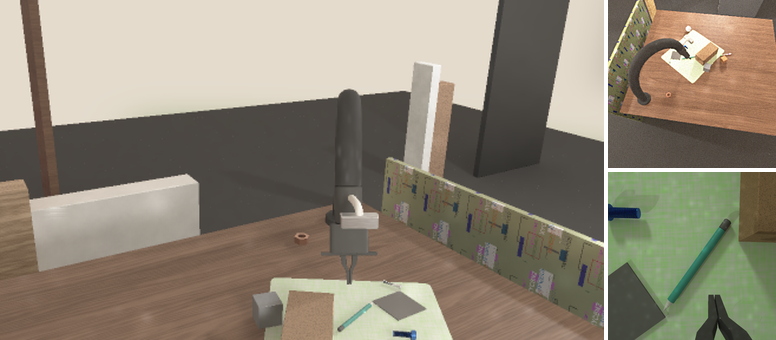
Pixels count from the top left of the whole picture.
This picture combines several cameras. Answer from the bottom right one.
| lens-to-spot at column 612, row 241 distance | 20.3 centimeters |
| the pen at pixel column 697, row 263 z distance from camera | 18.7 centimeters |
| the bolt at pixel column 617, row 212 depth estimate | 18.9 centimeters |
